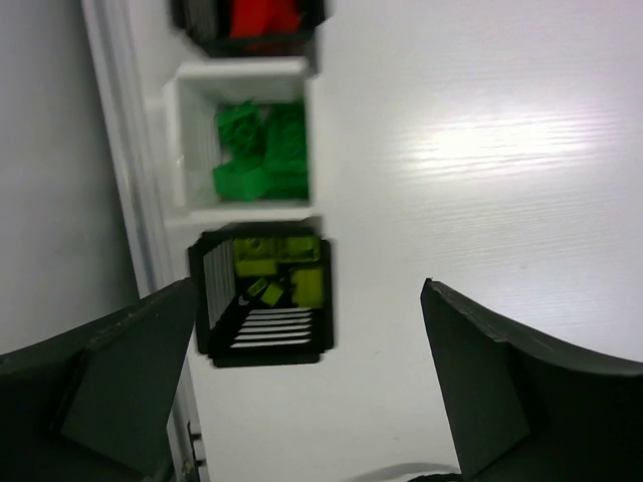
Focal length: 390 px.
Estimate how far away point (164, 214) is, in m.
0.331
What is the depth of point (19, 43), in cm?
28.7
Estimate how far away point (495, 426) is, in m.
0.087
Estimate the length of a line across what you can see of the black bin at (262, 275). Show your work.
Physical size ≈ 8.8 cm
Edge pixels: (257, 223), (267, 365)
Size in pixels = √((267 − 257)² + (365 − 223)²) = 142 px
